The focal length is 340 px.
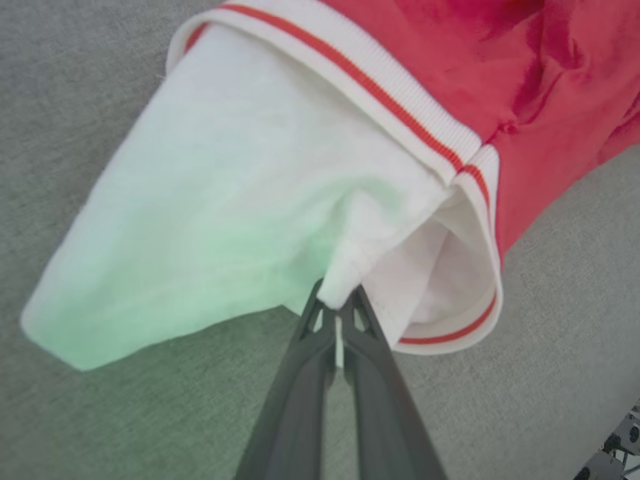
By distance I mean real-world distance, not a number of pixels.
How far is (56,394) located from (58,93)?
10.0 centimetres

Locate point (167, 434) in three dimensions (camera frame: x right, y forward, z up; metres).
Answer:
(-0.052, 0.118, -0.067)

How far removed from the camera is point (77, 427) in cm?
11.3

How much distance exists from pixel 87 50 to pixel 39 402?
0.392ft

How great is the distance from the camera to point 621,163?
7.20 inches

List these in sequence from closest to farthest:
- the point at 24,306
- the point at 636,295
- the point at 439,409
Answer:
the point at 24,306
the point at 439,409
the point at 636,295

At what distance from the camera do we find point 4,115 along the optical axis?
0.364ft

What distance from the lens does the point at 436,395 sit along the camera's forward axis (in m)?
0.143

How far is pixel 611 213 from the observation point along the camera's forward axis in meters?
0.177

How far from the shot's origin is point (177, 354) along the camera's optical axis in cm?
11.9

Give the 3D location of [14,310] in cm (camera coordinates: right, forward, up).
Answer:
(-9.8, 11.0, -2.3)

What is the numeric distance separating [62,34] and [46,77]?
17 mm

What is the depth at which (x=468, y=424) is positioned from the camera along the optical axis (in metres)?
0.147

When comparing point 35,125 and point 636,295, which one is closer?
point 35,125

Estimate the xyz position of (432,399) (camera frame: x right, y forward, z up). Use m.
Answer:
(0.048, 0.142, -0.069)

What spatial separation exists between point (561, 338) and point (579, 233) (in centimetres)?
5.8

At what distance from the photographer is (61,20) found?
11.6cm

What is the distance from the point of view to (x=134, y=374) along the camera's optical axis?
0.116 metres

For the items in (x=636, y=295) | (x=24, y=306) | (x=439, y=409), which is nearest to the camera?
(x=24, y=306)

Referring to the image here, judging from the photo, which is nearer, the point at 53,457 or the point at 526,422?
the point at 53,457

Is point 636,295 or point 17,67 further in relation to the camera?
point 636,295

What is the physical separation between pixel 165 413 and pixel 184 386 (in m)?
0.011

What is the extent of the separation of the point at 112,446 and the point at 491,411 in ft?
0.505
